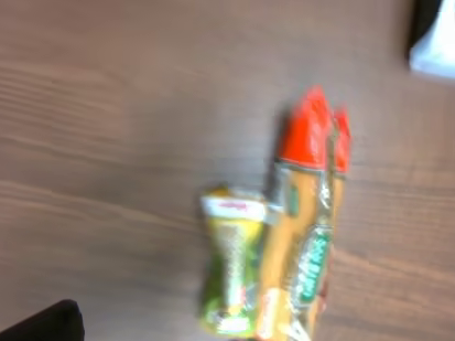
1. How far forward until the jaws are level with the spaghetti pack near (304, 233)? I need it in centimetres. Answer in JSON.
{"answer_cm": 21.3}
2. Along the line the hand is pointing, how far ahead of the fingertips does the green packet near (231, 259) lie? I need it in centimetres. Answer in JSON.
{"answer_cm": 19.1}
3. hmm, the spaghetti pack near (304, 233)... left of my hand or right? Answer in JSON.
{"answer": "right"}
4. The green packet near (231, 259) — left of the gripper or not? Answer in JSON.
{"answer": true}
